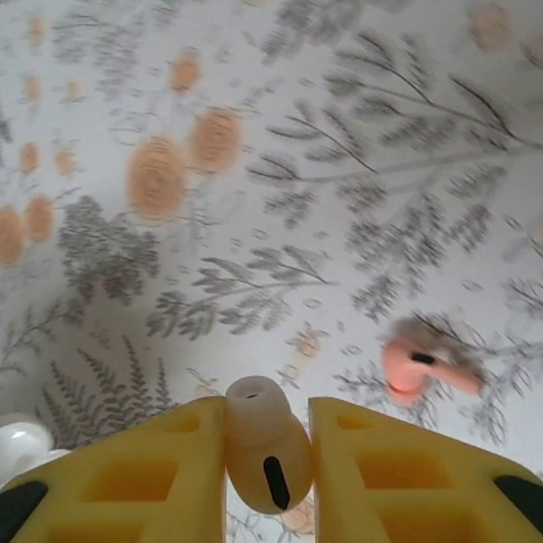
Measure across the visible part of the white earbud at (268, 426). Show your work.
Actual span ≈ 2.2 cm
Edges: (268, 379), (268, 514)
Apparent span = 514 - 379 = 135 px
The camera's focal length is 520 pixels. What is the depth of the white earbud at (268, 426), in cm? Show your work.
Depth = focal length × actual span / apparent span = 520 × 2.2 / 135 = 8.5 cm
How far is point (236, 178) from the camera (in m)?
0.226
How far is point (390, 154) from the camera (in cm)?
18.5
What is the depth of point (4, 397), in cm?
34.7
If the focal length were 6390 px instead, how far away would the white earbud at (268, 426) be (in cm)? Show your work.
Depth = focal length × actual span / apparent span = 6390 × 2.2 / 135 = 104.1 cm
